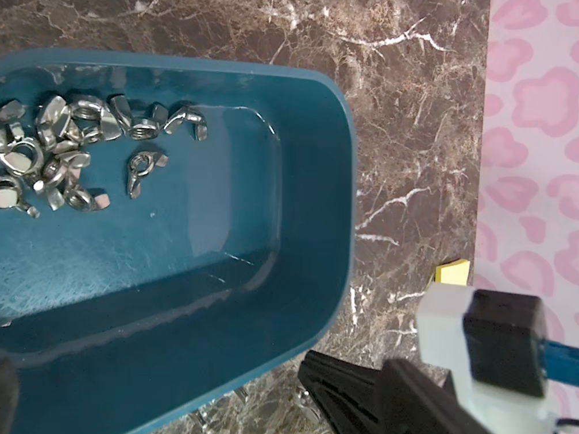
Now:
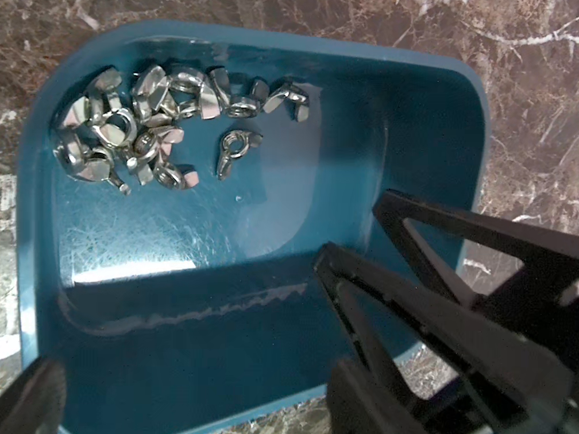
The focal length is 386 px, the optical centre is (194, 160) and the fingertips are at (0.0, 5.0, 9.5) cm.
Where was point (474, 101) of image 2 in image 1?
[335, 102]
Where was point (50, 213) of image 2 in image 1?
out of view
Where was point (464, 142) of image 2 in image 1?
[336, 137]
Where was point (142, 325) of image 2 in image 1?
[68, 352]
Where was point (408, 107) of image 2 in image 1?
[287, 113]
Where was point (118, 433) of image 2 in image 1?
out of view
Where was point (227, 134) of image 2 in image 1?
[134, 156]
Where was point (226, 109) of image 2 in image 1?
[127, 131]
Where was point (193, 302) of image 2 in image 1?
[124, 318]
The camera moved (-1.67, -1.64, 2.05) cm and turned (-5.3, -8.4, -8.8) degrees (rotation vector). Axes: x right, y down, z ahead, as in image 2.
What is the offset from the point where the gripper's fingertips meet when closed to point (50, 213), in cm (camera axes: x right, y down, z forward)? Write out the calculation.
Match in image 1: out of view, so can't triangulate
Depth by eye ≈ 18.2 cm
Right of the camera = (x - centre x) × depth / focal length = (50 - 194) × 18.2 / 386 = -6.8 cm
Down from the camera = (y - centre y) × depth / focal length = (213 - 160) × 18.2 / 386 = 2.5 cm
Offset = (right, down, depth) - fingertips = (-6.8, 2.5, 18.2) - (0.0, 5.0, 9.5) = (-6.8, -2.5, 8.7) cm
If I closed now, would that point be between the fingertips? no
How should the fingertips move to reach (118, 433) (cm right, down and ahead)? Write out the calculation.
Match in image 1: out of view, so can't triangulate
Depth by eye ≈ 16.4 cm
Right of the camera ≈ -3.2 cm
Down from the camera ≈ 10.9 cm
Offset = (right, down, depth) - fingertips = (-3.2, 10.9, 16.4) - (0.0, 5.0, 9.5) = (-3.2, 5.9, 6.9) cm
If I closed now, would that point be between the fingertips? no
